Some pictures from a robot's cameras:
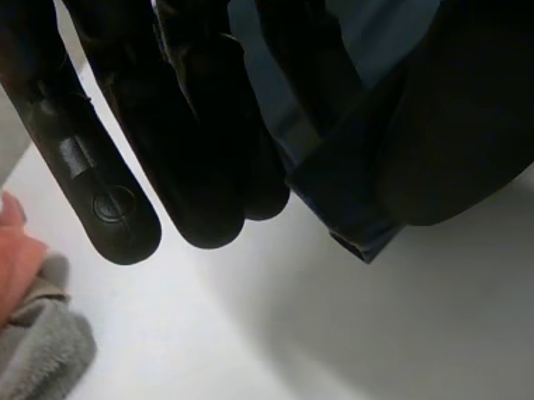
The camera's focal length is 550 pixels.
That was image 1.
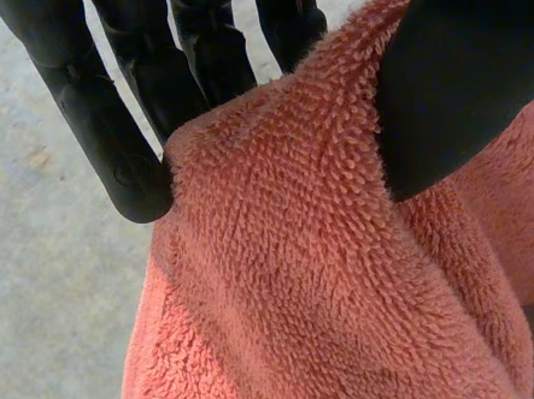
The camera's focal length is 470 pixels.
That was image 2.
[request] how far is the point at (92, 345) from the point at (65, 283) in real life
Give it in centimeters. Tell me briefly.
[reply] Just about 8.8 centimetres.
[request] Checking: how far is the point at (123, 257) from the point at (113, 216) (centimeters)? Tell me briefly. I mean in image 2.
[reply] Close to 5.3 centimetres.
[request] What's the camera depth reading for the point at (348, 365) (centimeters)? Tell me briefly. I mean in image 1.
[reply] About 17.1 centimetres from the camera.
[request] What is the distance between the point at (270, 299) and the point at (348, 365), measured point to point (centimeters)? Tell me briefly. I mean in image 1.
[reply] Looks like 4.9 centimetres.
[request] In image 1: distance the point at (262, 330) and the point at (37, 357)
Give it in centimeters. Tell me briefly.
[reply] Estimated: 12.1 centimetres.
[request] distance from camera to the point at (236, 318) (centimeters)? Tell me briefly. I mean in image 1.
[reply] Approximately 21.9 centimetres.
